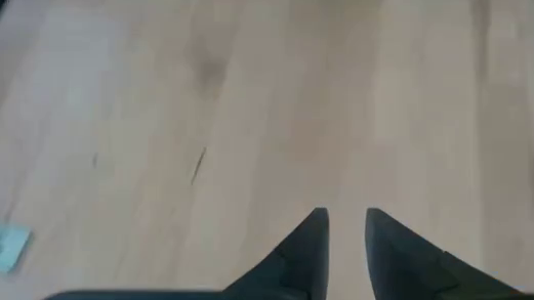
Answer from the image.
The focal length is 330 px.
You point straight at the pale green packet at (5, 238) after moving 25.1 cm to the left and 8.4 cm down.
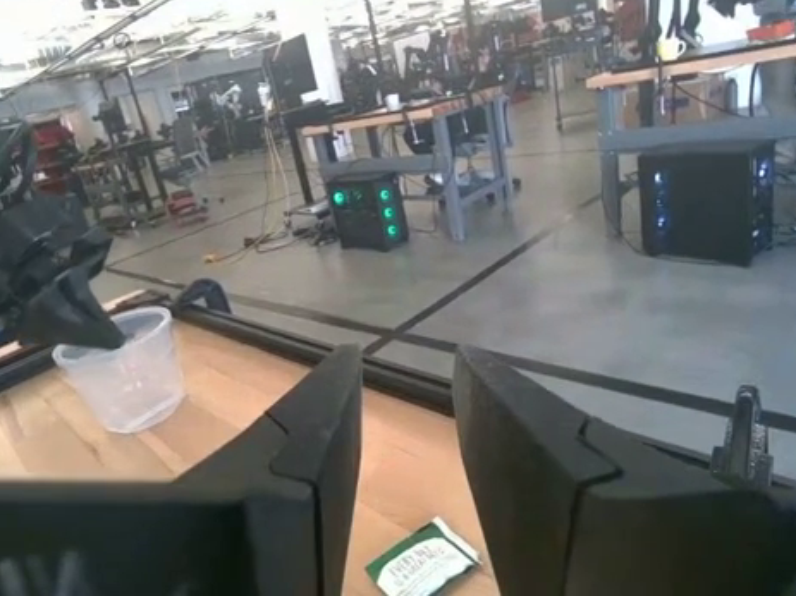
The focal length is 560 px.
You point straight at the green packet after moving 3.2 cm to the right and 18.6 cm down.
